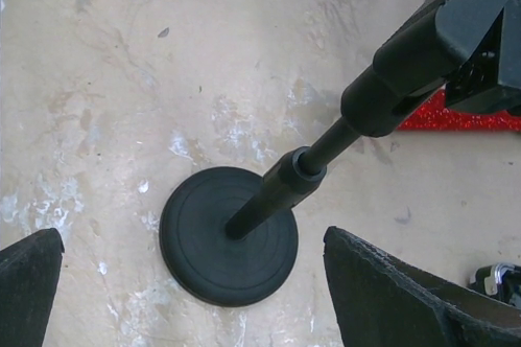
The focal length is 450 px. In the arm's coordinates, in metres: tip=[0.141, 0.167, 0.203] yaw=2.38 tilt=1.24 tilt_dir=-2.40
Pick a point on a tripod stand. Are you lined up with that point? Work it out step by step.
Tripod stand: at (507, 37)
Where the gripper would land, going straight down: (138, 330)
Offset right in the picture ≈ 0.062 m
Offset up in the picture ≈ 0.038 m
Picture right, in the arm's axes = (cos(yaw), sin(yaw)) = (cos(2.38), sin(2.38)) = (-0.724, 0.690)
Picture up, in the arm's axes = (-sin(yaw), cos(yaw)) = (-0.690, -0.724)
Move = offset right × picture right + offset up × picture up = 0.062 × (-0.724, 0.690) + 0.038 × (-0.690, -0.724) = (-0.071, 0.015) m
Target = tip + move = (0.141, 0.167) + (-0.071, 0.015) = (0.070, 0.182) m
Length of the move = √((-0.071)² + 0.015²) = 0.073 m
Lined up (within 0.02 m)? 0.073 ≥ 0.02, so no
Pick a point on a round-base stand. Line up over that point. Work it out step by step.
Round-base stand: at (231, 272)
Where the gripper would land, going straight down: (138, 330)
Offset right in the picture ≈ 0.065 m
Offset up in the picture ≈ 0.041 m
Picture right, in the arm's axes = (cos(yaw), sin(yaw)) = (cos(2.38), sin(2.38)) = (-0.724, 0.690)
Picture up, in the arm's axes = (-sin(yaw), cos(yaw)) = (-0.690, -0.724)
Move = offset right × picture right + offset up × picture up = 0.065 × (-0.724, 0.690) + 0.041 × (-0.690, -0.724) = (-0.075, 0.015) m
Target = tip + move = (0.141, 0.167) + (-0.075, 0.015) = (0.066, 0.182) m
Length of the move = √((-0.075)² + 0.015²) = 0.076 m
Lined up already (within 0.02 m)? 0.076 ≥ 0.02, so no
